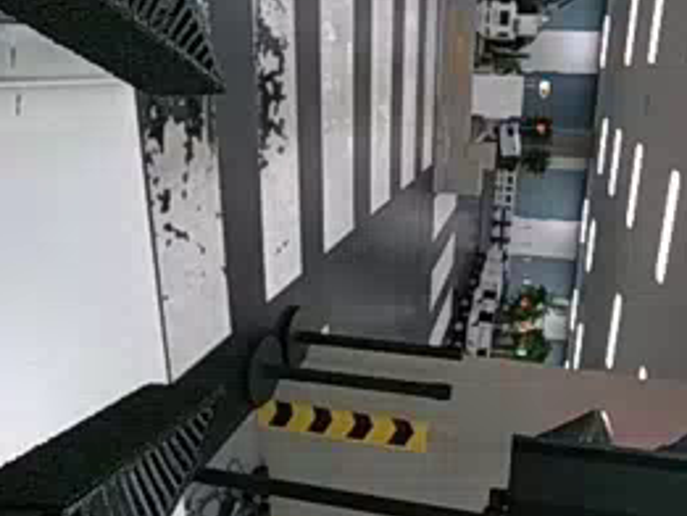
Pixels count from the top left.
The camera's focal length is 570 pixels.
**I want to know how far the spot at (643,1) is from the camera. Measure in feet.**
27.1 ft

**I want to know how far the spot at (156,367) is from the camera. Measure in feet.**
2.3 ft

**I want to know how far the spot at (256,409) is from the camera. Measure in feet.**
9.0 ft

